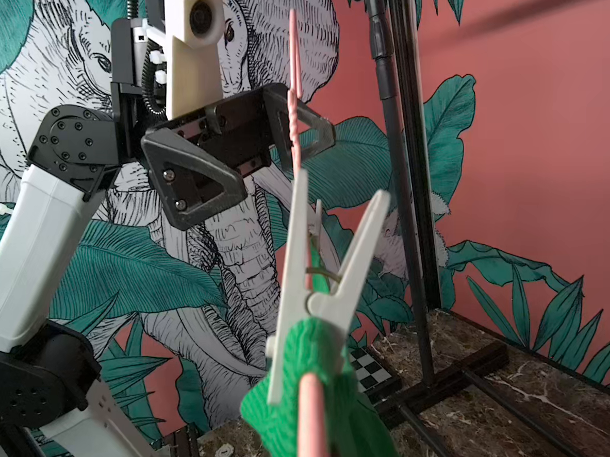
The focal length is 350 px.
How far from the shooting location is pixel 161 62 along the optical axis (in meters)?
0.297

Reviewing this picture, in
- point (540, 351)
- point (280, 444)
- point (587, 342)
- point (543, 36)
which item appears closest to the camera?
point (280, 444)

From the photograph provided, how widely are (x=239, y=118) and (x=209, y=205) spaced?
8.0 cm

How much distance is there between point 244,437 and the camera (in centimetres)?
71.1

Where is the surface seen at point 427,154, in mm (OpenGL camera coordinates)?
(311, 171, -903)

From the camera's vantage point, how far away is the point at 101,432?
37.4 cm

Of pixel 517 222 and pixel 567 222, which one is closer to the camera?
pixel 567 222

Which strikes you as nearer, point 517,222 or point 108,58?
point 108,58

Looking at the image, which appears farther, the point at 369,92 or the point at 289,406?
the point at 369,92

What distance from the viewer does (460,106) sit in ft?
2.576

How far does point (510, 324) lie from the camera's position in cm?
80.6

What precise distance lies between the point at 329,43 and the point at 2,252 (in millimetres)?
685

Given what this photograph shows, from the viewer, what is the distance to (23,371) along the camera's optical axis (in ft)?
1.077

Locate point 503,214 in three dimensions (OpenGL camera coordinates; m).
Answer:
(0.427, 0.025, -0.757)

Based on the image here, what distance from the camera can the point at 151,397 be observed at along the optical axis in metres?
0.740

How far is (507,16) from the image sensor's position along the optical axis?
0.651 meters

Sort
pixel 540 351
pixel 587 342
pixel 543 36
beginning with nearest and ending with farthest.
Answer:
pixel 543 36
pixel 587 342
pixel 540 351

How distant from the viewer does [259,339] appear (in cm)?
82.2

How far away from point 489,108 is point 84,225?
73.8 cm

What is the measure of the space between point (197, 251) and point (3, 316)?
0.409 m

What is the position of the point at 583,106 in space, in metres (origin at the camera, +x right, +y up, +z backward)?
(0.449, 0.181, -0.581)

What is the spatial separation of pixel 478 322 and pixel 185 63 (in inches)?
35.84

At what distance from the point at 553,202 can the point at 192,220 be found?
67.8 centimetres
